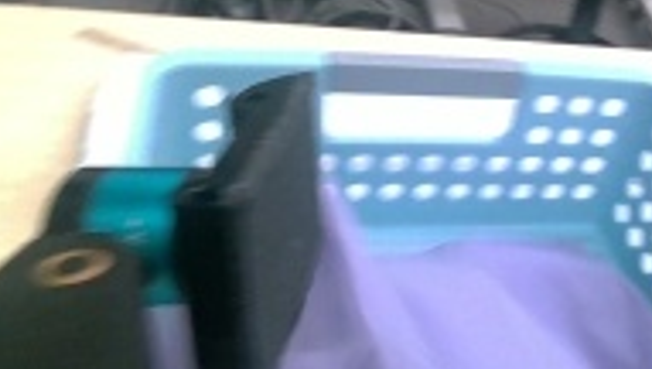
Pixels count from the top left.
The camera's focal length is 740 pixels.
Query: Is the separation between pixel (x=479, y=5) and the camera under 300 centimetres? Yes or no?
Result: Yes.
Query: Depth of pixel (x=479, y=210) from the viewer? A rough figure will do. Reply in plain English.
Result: 34 centimetres.
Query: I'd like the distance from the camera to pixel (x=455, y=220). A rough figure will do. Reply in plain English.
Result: Somewhere near 34 centimetres.
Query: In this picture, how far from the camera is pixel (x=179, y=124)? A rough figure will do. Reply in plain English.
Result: Close to 29 centimetres.
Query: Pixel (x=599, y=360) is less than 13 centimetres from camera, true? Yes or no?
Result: No.
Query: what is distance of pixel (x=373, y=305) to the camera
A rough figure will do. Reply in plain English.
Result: Its depth is about 30 centimetres.
